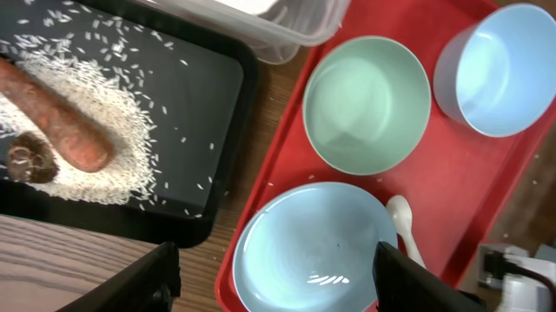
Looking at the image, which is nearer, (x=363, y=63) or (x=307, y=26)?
(x=307, y=26)

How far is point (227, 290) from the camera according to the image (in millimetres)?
316

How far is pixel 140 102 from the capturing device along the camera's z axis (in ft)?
0.827

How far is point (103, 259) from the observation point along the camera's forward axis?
11.18 inches

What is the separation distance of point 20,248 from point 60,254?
34mm

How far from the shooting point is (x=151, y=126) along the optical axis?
259 millimetres

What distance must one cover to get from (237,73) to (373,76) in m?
0.136

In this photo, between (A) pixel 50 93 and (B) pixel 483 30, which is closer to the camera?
(A) pixel 50 93

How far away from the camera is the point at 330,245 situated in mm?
323

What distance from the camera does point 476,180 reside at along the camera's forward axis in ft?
1.128

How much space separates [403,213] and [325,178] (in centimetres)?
10.2

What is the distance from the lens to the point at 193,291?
31.0 cm

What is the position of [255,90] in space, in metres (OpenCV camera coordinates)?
(-0.020, -0.057, 0.245)

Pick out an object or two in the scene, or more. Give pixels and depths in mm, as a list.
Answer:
- carrot (60, 121): 215 mm

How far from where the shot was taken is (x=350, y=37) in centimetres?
27.4

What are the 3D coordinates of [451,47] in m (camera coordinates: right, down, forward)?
(0.173, -0.110, 0.280)

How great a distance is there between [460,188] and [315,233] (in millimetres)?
188
